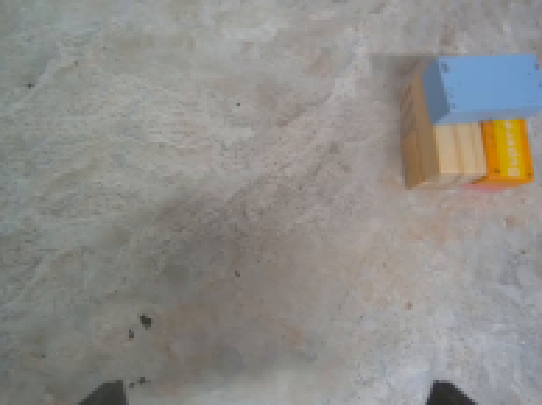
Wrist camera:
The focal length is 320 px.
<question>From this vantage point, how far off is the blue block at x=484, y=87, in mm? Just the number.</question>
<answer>165</answer>
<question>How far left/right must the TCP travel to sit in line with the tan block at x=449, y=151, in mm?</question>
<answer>right: 95</answer>
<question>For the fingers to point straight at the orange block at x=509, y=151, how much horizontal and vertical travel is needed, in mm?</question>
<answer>right: 132; up: 37</answer>
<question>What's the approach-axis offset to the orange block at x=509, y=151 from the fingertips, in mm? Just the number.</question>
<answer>111</answer>
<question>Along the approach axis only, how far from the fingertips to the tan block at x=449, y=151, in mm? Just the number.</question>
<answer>106</answer>
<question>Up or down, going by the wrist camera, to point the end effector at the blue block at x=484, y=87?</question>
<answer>up</answer>
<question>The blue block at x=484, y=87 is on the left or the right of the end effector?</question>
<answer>right</answer>
